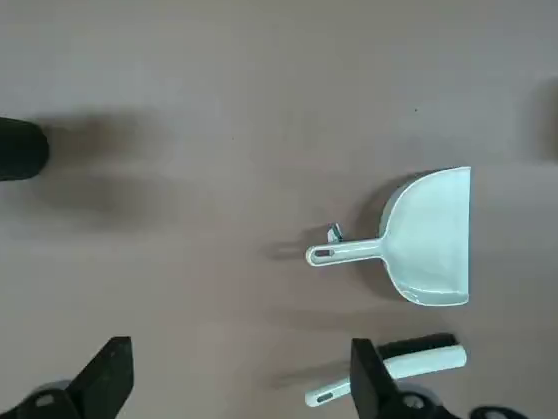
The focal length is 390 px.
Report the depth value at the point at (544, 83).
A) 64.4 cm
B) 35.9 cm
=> A
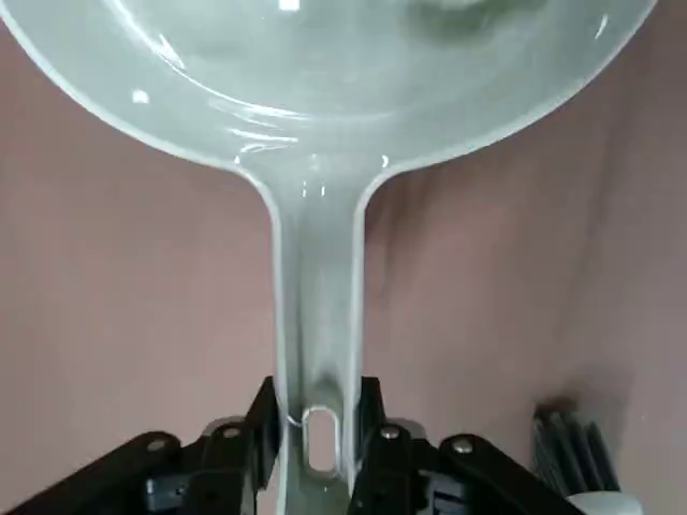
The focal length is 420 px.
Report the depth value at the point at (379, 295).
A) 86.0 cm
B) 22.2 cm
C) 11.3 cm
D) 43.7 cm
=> B
